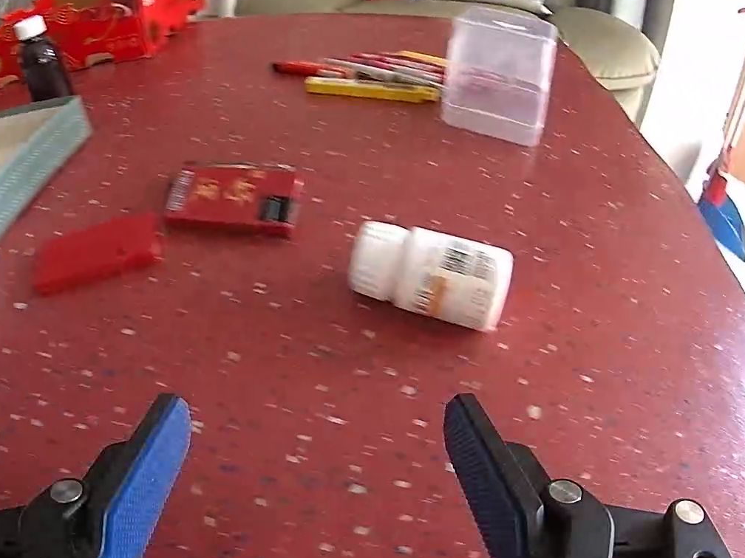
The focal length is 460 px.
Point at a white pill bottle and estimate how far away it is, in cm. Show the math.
Position in the image: (445, 277)
Edges: (353, 254), (506, 293)
Size in pixels = sqrt((506 - 353)^2 + (293 - 254)^2) = 158 px
Real size: about 5.8 cm
Distance from the camera = focal length * real size / size in pixels = 460 * 5.8 / 158 = 16.9 cm
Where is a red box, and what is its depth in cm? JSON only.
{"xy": [247, 198], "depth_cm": 21.8}
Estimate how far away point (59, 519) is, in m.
0.061
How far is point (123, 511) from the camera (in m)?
0.070
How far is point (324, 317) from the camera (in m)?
0.184
